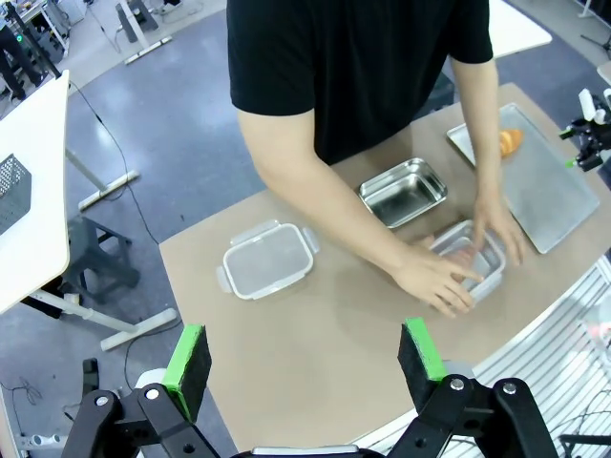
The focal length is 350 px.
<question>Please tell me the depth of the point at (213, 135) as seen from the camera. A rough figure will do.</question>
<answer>I'd say 2.1 m.</answer>
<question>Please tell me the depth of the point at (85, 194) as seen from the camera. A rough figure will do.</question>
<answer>I'd say 2.1 m.</answer>
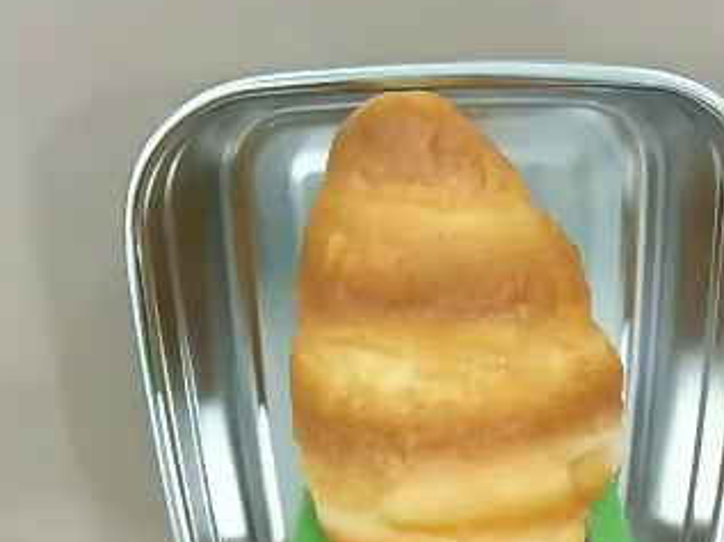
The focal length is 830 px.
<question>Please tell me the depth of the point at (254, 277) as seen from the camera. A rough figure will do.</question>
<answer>I'd say 0.2 m.</answer>
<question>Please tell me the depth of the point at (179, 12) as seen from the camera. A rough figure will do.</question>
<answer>I'd say 0.2 m.</answer>
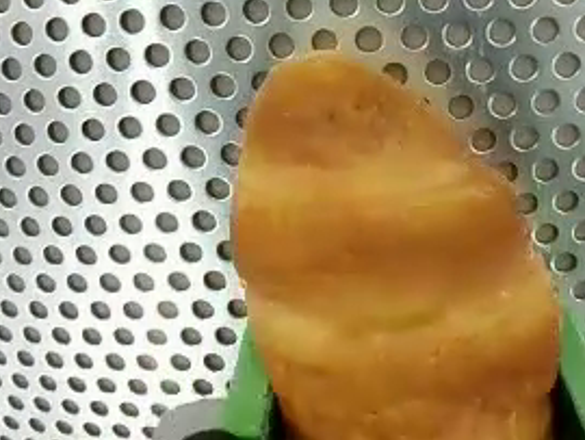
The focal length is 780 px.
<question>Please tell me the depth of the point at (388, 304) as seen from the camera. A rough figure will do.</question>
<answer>I'd say 0.1 m.</answer>
